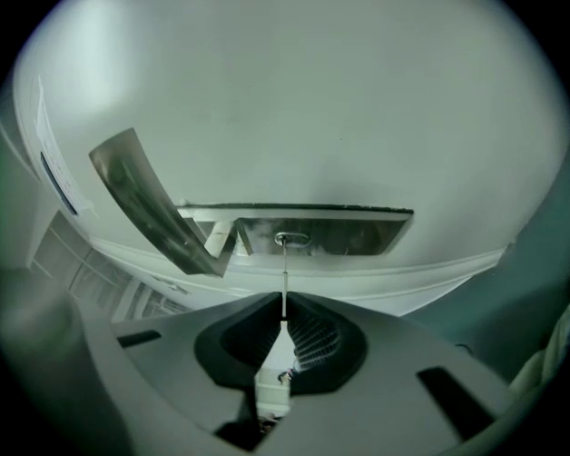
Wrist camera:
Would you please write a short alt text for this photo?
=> A wide-angle view of a gripper with dark fingertips in front of a metal lock plate and handle on a pale surface.
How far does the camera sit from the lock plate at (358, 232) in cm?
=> Approximately 12.7 centimeters.
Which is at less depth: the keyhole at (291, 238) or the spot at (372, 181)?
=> That's the spot at (372, 181).
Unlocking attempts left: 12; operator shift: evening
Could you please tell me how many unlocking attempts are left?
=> There are 12 unlocking attempts left.
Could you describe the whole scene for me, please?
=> A fisheye camera looks past a gripper with dark fingertips towards a large pale surface that looks like a door. A shiny metal plate with a lock and a curved metal handle is mounted on it, and a thin item extends from the fingertips to the lock. The corners of the picture are dark, and a blurry background shows at the left.
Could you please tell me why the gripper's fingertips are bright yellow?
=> The gripper's fingertips are actually black, not bright yellow.
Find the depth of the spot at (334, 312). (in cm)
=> Its depth is about 7.2 centimeters.
